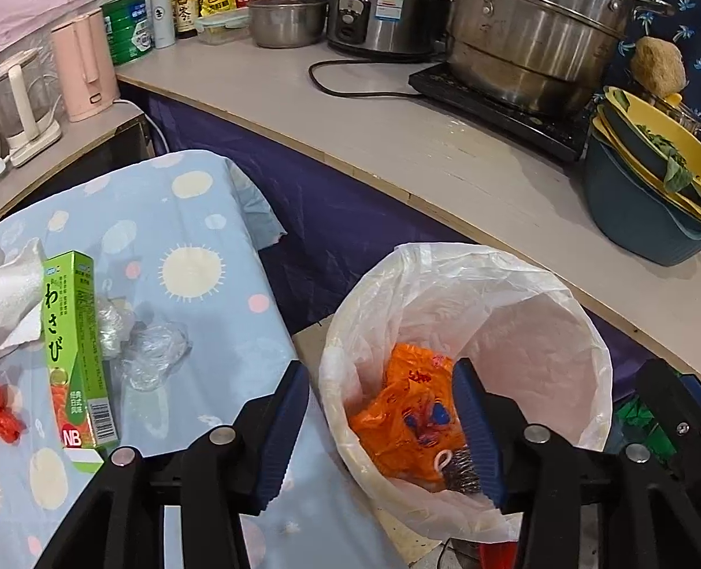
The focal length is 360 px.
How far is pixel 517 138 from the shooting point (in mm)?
455

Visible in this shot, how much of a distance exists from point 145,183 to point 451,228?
0.374 m

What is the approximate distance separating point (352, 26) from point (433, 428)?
678 millimetres

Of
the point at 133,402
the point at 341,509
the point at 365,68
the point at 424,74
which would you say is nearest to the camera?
the point at 341,509

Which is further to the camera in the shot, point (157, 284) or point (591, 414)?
point (157, 284)

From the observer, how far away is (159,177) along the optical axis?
1.297ft

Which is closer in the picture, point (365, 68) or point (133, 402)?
point (133, 402)

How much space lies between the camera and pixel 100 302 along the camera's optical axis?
9.31 inches

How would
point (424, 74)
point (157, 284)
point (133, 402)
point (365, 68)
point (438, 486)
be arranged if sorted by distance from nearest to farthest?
point (133, 402) < point (157, 284) < point (438, 486) < point (424, 74) < point (365, 68)

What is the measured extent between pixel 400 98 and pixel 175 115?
50.7cm

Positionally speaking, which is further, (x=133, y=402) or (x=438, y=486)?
(x=438, y=486)

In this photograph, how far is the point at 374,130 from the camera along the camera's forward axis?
1.405 ft

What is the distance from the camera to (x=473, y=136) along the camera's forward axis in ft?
1.469

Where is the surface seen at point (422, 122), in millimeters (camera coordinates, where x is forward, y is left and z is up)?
(454, -98, 226)

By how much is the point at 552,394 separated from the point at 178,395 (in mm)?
352

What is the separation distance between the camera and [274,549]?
19.0 centimetres

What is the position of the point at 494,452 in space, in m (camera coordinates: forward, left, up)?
(0.071, -0.033, -0.039)

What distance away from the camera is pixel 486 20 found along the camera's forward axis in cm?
34.2

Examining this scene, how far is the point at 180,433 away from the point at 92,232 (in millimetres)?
258

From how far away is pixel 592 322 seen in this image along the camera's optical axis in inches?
10.85

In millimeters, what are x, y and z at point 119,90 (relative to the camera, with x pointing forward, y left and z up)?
(624, 565, 450)

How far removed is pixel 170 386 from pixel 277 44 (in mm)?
715

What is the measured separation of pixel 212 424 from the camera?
239mm
